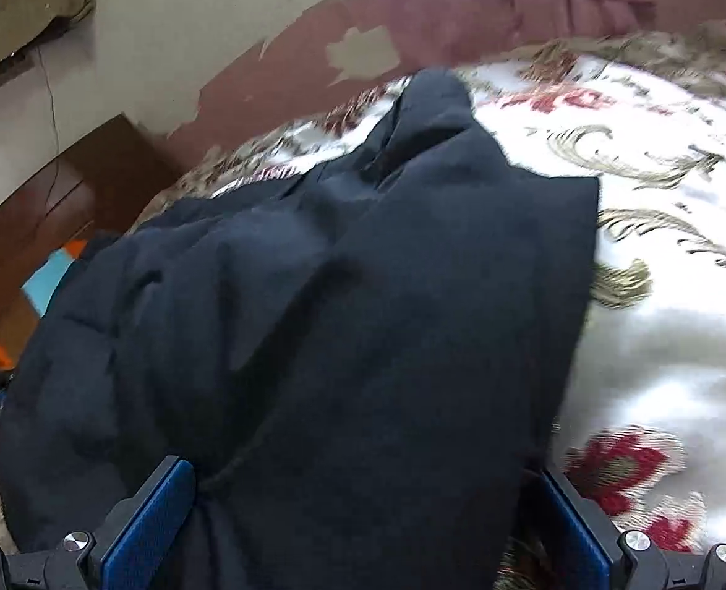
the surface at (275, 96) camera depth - 1120 mm
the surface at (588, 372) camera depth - 98 mm
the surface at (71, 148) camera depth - 1054 mm
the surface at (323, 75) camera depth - 1018 mm
